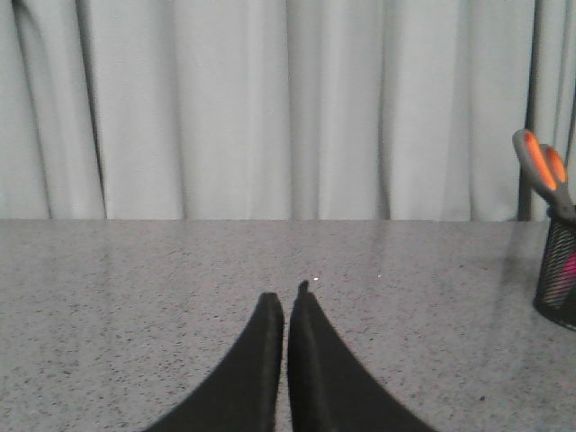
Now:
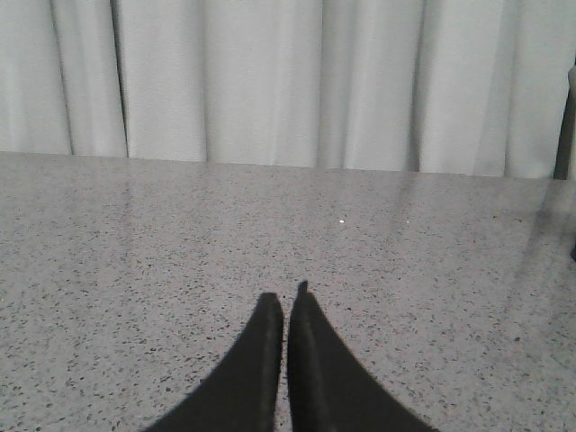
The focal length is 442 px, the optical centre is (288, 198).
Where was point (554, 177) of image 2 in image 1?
[518, 219]
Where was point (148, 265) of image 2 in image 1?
[128, 340]
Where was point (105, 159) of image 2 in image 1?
[83, 222]
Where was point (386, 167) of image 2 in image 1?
[359, 216]
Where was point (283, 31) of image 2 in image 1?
[254, 96]
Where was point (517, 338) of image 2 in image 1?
[482, 397]
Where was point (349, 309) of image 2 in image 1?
hidden
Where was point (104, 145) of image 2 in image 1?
[82, 207]
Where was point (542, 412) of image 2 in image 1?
out of view
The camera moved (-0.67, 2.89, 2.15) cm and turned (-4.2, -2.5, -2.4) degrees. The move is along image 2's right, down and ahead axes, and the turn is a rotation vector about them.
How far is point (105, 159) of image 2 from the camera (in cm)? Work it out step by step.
Same point in image 1: (83, 222)
Lens distortion: small
With the camera's turn undone = (83, 222) rotated by (4.2, 2.5, 2.4) degrees = (106, 181)
Parallax in y = 181 - 159 = 22 px
Pixels from centre = 181 - 198 = -17 px
Depth = (focal length × move down - pixels from centre × move ahead) / parallax = (442 × 2.89 - (-17) × 2.15) / 22 = (1277.38 - (-36.55)) / 22 = 1313.93 / 22 = 59.7 cm
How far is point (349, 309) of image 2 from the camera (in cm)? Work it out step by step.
Same point in image 1: hidden, so can't triangulate
Estimated depth ≈ 30.7 cm
